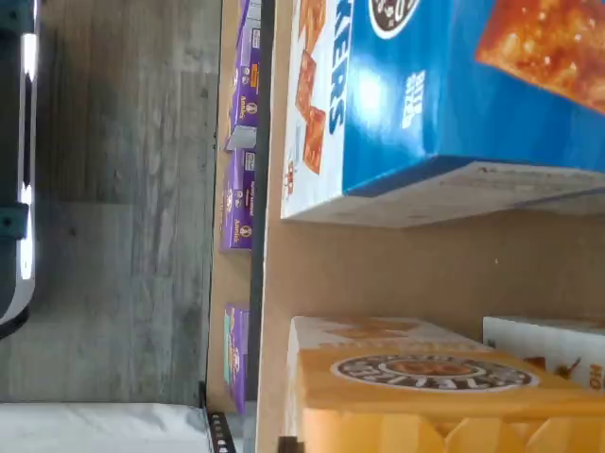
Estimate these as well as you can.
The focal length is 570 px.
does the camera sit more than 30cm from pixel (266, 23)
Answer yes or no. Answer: Yes.
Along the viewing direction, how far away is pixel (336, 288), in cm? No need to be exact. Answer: 34cm.
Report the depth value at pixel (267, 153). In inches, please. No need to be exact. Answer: 14in.
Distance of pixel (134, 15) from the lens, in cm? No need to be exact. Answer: 103cm.
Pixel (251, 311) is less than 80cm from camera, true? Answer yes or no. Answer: Yes.
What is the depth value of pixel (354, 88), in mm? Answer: 195mm.
